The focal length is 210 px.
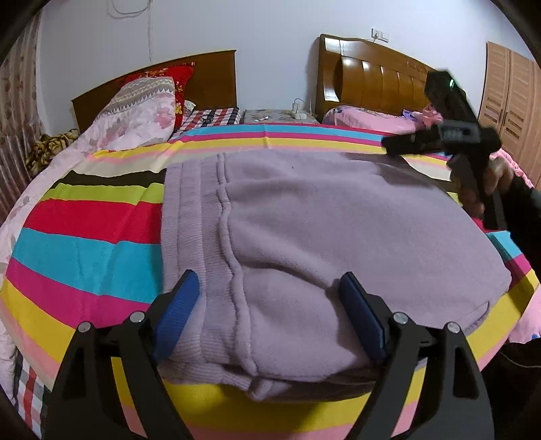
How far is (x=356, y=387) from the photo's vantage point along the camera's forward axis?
0.253ft

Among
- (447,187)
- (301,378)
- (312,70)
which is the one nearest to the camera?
(301,378)

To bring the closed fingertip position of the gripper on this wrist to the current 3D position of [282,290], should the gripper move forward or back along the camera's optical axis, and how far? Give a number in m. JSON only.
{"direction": "back", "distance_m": 0.027}

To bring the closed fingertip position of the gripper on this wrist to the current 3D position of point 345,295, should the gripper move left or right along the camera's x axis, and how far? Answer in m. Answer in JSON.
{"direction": "right", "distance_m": 0.039}

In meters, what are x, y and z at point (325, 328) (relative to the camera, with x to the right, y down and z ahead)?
(0.027, 0.050, 0.088)

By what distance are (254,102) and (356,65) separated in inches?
32.42

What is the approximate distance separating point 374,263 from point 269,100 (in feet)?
5.192

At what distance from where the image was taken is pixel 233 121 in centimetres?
110.7

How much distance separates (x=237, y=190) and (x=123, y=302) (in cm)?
13.2

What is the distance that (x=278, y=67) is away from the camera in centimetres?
120.8

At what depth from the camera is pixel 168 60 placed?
1038 mm

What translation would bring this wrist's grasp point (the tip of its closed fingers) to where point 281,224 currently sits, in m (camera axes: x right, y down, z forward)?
(0.008, -0.033, 0.001)

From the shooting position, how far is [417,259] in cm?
11.5

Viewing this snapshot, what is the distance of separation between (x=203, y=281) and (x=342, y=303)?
7.8 cm

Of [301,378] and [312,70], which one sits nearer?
[301,378]

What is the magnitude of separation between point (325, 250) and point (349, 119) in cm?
117.8

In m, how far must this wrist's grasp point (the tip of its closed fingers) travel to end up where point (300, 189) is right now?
0.065

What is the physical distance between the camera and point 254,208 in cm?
14.2

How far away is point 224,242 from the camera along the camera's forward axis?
0.126 metres

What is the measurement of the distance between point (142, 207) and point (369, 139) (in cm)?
47.4

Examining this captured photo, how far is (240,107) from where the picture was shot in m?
1.396

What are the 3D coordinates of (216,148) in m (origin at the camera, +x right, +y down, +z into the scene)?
(-0.095, -0.132, 0.347)

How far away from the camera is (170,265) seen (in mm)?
121

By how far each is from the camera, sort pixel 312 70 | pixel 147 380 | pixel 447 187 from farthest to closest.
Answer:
1. pixel 312 70
2. pixel 447 187
3. pixel 147 380

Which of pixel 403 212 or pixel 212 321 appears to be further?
pixel 403 212

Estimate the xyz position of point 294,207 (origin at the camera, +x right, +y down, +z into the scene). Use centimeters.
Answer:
(1.7, -1.0, 13.8)

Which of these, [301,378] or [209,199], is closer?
[301,378]
